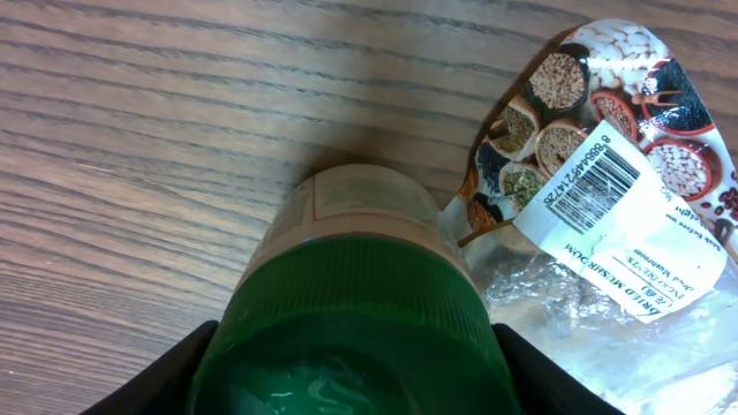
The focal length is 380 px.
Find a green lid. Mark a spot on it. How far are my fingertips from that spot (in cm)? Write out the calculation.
Where the fingertips would meet: pixel (364, 343), depth: about 9.5 cm
Green lid: pixel (354, 334), depth: about 6.8 cm
Forward = object depth - fingertip depth = 6.8 - 9.5 = -2.7 cm
Right of the fingertips: about -0.2 cm
Down from the fingertips: about -1.1 cm
Distance = sqrt(forward^2 + right^2 + down^2) = sqrt((-2.7)^2 + (-0.2)^2 + (-1.1)^2) = 2.9 cm
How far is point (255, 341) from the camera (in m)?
0.067
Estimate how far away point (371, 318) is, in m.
0.067
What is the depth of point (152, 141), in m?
0.136
